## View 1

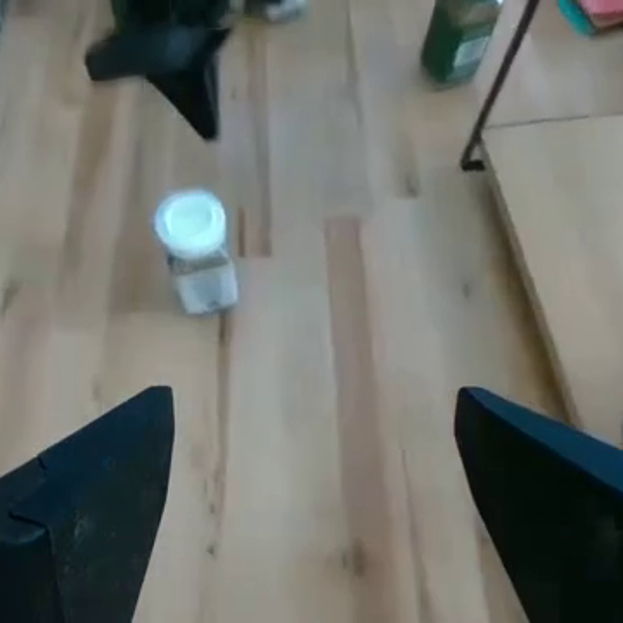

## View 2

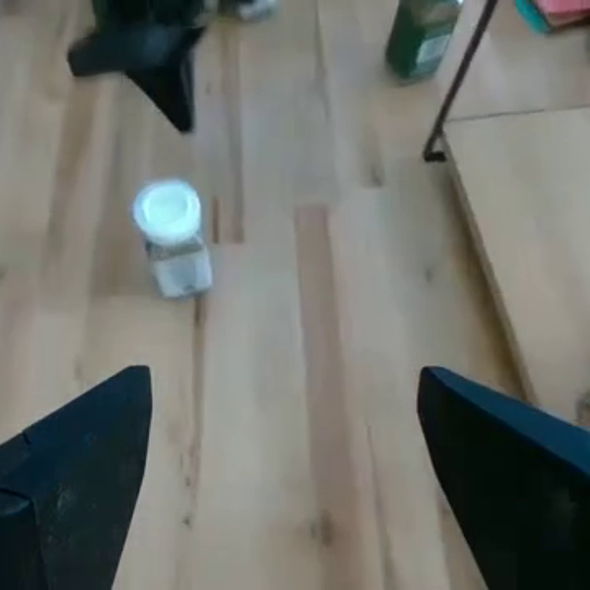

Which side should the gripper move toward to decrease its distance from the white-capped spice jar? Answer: left
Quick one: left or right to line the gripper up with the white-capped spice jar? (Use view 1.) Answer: left
